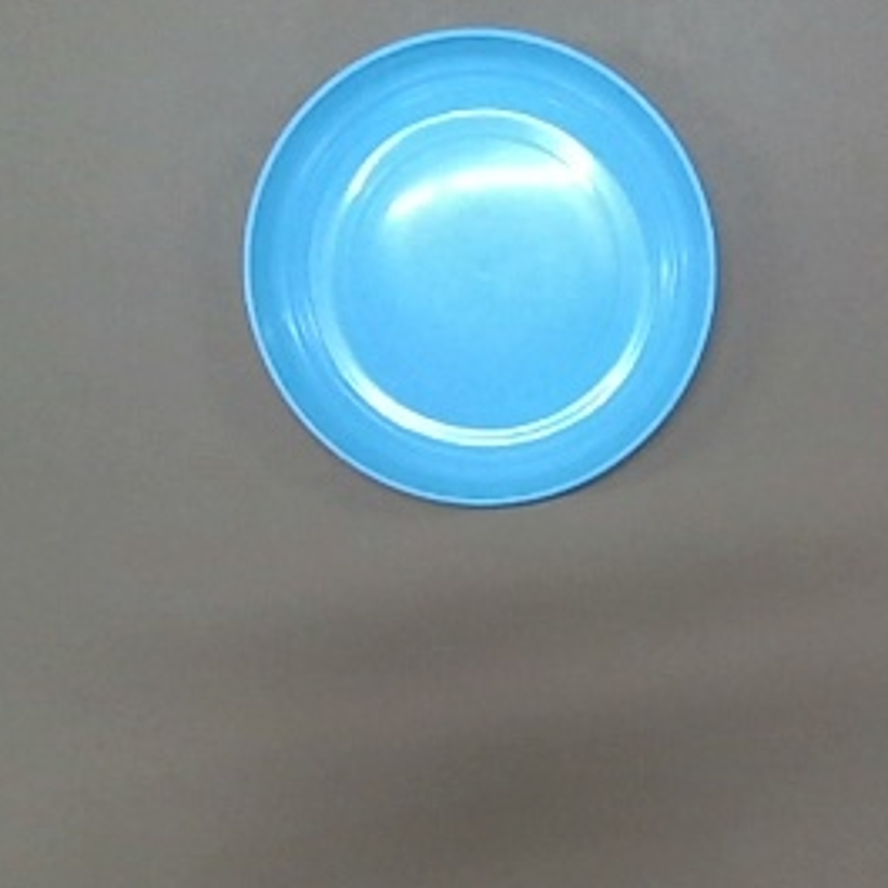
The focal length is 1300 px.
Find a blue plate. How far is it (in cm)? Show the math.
Location: (477, 249)
Opposite edges: (480, 31), (480, 504)
Size in the image = 504 - 31 = 473 px
Actual size: about 19.8 cm
Depth = focal length * actual size / size in the image = 1300 * 19.8 / 473 = 54.4 cm
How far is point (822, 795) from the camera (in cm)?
60.5
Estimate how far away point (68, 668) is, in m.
0.59
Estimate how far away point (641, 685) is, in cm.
59.6
